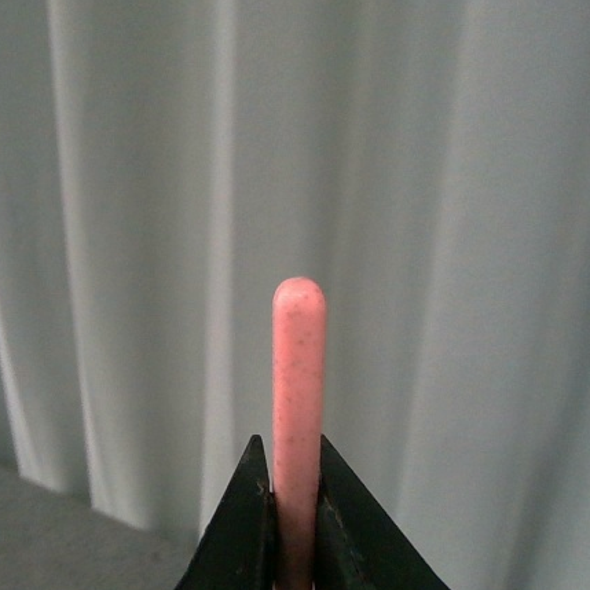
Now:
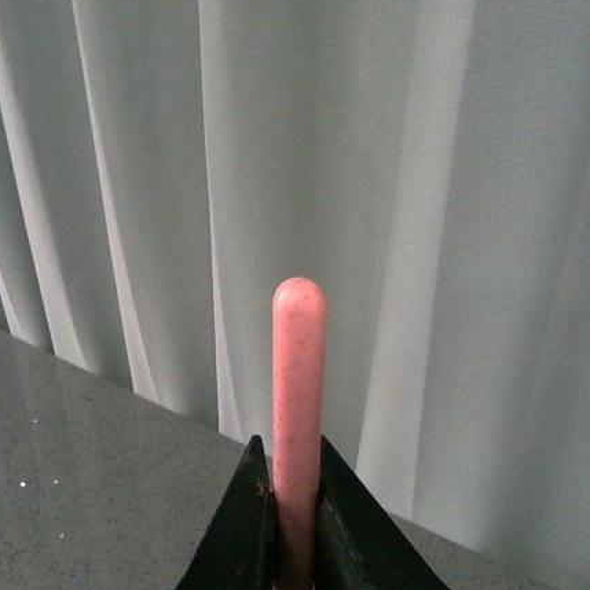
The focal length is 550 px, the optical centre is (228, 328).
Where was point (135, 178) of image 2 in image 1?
[19, 300]
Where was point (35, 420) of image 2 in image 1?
out of view
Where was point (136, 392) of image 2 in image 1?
[23, 475]
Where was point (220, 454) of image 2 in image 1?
[93, 527]
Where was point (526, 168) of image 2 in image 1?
hidden
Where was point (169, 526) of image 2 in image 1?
out of view
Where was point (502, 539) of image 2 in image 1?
out of view
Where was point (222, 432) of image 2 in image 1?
[96, 507]
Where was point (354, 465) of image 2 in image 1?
hidden
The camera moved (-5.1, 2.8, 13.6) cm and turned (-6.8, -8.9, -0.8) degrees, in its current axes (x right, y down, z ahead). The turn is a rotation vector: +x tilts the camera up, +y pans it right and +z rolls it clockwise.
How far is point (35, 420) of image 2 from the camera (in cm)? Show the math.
In image 1: out of view, so can't triangulate
Estimated depth ≈ 61.7 cm
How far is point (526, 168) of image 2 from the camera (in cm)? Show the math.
In image 1: hidden, so can't triangulate
Estimated depth ≈ 31.5 cm
